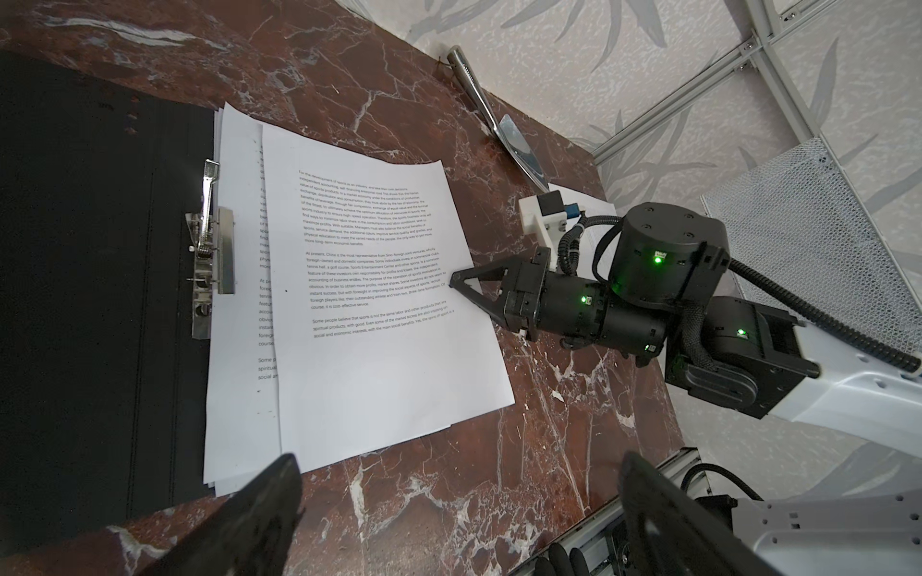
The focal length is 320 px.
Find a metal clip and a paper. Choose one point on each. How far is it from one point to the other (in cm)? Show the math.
Metal clip: pixel (209, 231), depth ≈ 26.9 cm
Paper: pixel (392, 366), depth ≈ 33.5 cm
Difference in the image plane ≈ 18.4 cm
Depth difference = 33.5 - 26.9 = 6.6 cm
Straight-line distance = √(difference in the image plane² + depth difference²) = √(18.4² + 6.6²) = 19.5 cm
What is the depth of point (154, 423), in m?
0.219
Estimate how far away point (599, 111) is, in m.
0.797
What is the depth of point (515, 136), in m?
0.615
